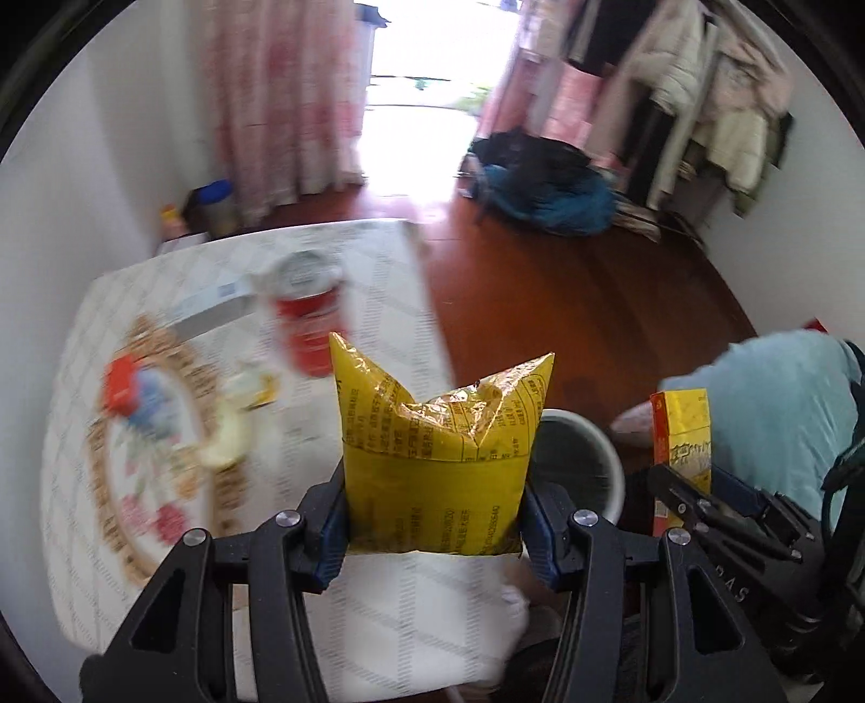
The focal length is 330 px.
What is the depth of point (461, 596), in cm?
23.4
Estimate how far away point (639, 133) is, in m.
1.014
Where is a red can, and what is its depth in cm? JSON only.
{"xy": [306, 325], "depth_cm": 24.2}
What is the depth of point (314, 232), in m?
0.419
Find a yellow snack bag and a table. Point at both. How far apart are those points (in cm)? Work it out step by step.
Yellow snack bag: at (433, 460), depth ≈ 8.1 cm
Table: at (335, 611), depth ≈ 21.2 cm
Gap in the image plane ≈ 19.9 cm
Depth gap = 21.2 - 8.1 = 13.1 cm
Distance = √(gap in the image plane² + depth gap²) = √(19.9² + 13.1²) = 23.8 cm
